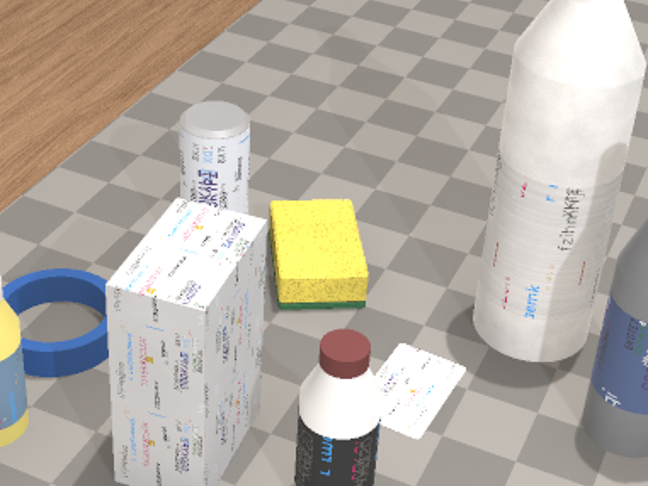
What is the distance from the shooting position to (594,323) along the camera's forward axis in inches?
38.37

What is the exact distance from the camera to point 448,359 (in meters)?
0.931

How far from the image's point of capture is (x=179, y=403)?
75.6cm

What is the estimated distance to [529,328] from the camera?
0.917 metres

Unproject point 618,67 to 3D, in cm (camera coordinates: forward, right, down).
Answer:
(80.0, 18.9, -11.3)

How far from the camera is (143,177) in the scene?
3.629 ft

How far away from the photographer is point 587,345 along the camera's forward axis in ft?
3.125

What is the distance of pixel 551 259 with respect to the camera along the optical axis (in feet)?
2.882

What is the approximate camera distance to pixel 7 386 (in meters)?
0.811

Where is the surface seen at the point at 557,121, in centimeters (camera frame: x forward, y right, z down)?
(81.7, 15.3, -8.0)

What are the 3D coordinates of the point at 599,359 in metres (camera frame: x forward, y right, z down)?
(0.842, 0.184, 0.078)

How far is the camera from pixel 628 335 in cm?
80.7
